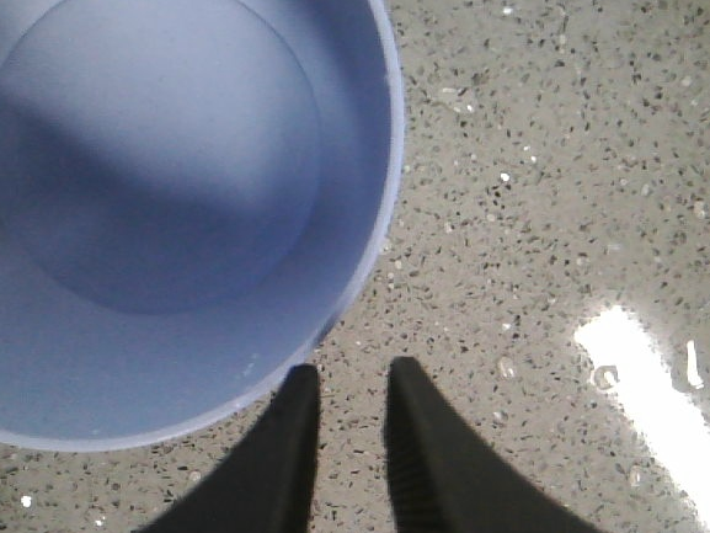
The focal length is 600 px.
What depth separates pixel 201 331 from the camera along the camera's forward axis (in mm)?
185

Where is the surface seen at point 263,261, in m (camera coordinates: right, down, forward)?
(-0.030, -0.002, 0.200)

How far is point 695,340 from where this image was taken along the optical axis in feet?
0.700

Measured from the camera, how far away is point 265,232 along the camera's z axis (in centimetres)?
20.1

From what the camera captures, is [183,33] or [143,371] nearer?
[143,371]

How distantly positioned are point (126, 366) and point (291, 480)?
11.2 centimetres

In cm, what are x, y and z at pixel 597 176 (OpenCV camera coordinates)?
(8.4, -3.1, 20.8)

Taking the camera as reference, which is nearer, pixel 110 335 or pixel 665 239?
pixel 110 335

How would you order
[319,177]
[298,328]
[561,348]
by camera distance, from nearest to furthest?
[298,328] < [319,177] < [561,348]

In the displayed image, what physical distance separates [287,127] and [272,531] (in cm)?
15.2

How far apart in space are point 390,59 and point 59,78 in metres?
0.121

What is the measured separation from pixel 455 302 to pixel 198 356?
0.091 metres

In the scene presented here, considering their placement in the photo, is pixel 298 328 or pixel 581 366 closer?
pixel 298 328

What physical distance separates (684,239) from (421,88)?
4.15 inches

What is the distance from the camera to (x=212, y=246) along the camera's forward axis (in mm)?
202

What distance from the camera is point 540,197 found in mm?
209

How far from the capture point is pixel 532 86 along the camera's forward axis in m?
0.206

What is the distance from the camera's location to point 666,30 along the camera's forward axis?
204 millimetres

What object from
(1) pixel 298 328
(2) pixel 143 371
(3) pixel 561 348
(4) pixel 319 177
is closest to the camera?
(1) pixel 298 328

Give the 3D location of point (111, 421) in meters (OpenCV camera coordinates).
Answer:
(-0.058, 0.037, 0.147)

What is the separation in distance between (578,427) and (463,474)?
157 mm

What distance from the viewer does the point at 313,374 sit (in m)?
0.108

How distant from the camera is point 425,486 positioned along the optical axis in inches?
3.03
